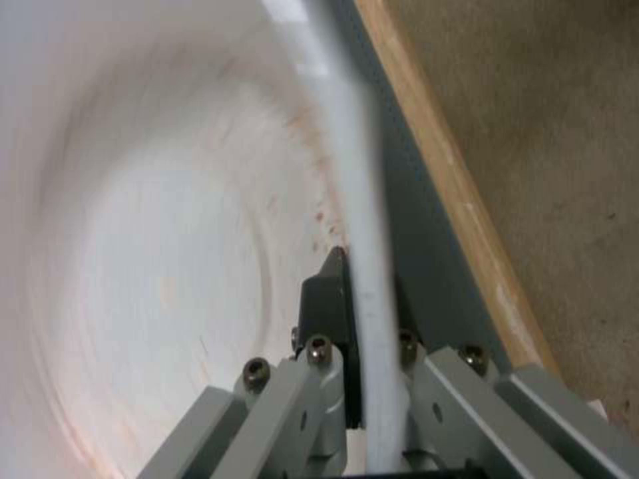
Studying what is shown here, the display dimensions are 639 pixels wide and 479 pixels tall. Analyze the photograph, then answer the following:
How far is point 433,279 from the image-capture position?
0.560ft

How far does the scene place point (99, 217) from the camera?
7.49 inches

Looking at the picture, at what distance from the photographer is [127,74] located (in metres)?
0.175

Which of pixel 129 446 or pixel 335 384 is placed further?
pixel 129 446

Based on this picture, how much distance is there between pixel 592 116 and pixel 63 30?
2.845 feet

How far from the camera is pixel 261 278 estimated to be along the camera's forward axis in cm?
17.9

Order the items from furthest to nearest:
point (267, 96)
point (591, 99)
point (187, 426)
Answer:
point (591, 99) > point (267, 96) > point (187, 426)

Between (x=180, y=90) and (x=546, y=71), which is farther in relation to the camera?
(x=546, y=71)

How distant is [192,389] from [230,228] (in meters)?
0.073

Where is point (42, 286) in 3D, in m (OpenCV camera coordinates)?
(-0.157, 0.020, 0.184)

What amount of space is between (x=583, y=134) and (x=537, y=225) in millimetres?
162

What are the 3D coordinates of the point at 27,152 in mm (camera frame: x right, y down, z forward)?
(-157, -35, 174)

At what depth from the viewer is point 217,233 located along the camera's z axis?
0.184 m

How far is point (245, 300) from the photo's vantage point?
0.181 m

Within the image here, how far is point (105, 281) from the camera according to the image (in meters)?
0.190

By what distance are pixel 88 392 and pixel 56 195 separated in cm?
8.6

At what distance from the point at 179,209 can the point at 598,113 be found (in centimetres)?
83.0

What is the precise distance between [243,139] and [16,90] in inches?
4.55

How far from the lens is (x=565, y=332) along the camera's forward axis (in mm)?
716

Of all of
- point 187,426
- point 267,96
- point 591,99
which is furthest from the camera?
point 591,99

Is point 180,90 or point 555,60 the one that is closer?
point 180,90

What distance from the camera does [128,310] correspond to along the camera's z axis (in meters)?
0.190

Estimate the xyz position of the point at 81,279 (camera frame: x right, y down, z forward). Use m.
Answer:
(-0.139, 0.017, 0.189)
